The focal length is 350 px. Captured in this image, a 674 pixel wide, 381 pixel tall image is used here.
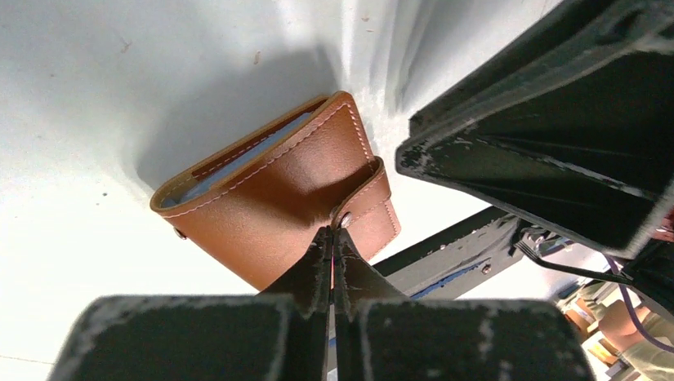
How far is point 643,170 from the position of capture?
0.313 ft

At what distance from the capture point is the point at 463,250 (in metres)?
0.30

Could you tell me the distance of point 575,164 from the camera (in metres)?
0.10

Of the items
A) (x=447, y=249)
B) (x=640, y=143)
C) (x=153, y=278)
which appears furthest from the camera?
(x=447, y=249)

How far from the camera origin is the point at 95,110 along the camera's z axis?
9.8 cm

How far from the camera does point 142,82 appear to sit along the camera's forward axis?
3.90 inches

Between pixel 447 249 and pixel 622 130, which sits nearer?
pixel 622 130

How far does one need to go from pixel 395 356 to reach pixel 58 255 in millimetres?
136

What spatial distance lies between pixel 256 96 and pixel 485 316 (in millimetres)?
105

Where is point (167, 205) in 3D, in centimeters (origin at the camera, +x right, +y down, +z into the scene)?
(-5.8, 0.5, 12.0)

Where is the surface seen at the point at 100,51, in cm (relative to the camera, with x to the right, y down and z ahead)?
(-6.1, -3.6, 9.0)

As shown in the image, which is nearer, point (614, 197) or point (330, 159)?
point (614, 197)

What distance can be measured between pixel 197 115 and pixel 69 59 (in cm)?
3.5

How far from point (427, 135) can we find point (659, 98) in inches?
2.43

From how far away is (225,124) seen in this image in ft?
0.39

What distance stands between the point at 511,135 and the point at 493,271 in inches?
11.54

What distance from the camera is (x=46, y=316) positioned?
13.5 cm

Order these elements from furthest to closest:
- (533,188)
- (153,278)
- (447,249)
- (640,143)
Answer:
(447,249)
(153,278)
(533,188)
(640,143)

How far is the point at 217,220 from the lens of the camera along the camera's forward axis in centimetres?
12.5

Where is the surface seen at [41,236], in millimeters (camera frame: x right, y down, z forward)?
(-96, 15, 113)

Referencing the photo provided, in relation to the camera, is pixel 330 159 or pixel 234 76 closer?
pixel 234 76

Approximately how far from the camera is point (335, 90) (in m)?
0.13

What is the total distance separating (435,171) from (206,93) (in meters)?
0.09
